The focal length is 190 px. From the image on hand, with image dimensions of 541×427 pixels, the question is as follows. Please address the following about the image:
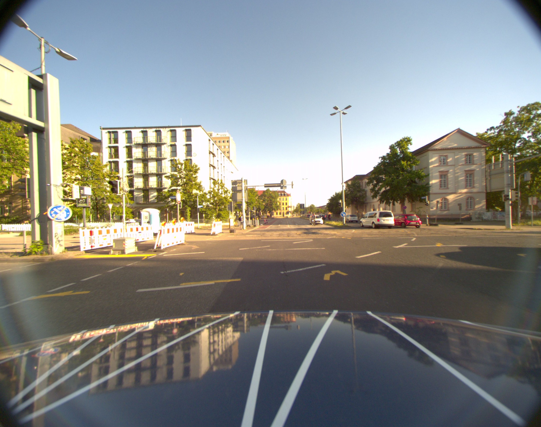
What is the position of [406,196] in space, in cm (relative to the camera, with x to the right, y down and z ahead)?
(2524, -356, 3564)

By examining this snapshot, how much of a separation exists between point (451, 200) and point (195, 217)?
45592mm

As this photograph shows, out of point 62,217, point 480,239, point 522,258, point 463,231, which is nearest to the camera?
point 522,258

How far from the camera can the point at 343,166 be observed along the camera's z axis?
74.8 ft

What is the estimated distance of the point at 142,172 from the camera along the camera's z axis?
3484cm

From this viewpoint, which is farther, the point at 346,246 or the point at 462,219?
the point at 462,219

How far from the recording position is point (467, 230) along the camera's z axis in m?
15.6

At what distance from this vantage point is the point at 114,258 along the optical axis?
7.78 metres

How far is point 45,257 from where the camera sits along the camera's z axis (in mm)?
7213

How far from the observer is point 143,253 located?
868 cm

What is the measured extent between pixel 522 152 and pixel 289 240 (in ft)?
165

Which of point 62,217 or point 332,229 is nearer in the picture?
point 62,217

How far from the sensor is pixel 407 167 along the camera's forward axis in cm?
3589

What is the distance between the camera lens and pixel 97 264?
6.87m

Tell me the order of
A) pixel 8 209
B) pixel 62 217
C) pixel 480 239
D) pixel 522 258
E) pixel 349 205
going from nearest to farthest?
1. pixel 522 258
2. pixel 62 217
3. pixel 480 239
4. pixel 8 209
5. pixel 349 205

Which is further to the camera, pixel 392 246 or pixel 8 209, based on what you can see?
pixel 8 209

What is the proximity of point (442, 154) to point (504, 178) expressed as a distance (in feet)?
68.5

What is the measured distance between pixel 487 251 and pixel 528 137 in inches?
1850

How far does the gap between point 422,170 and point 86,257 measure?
4337cm

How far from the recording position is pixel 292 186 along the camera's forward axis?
2251 cm

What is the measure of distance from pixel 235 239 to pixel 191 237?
14.1 feet

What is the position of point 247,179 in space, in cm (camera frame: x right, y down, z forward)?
(-289, -429, 2275)

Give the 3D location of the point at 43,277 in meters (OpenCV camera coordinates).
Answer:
(-6.58, 1.78, 5.48)
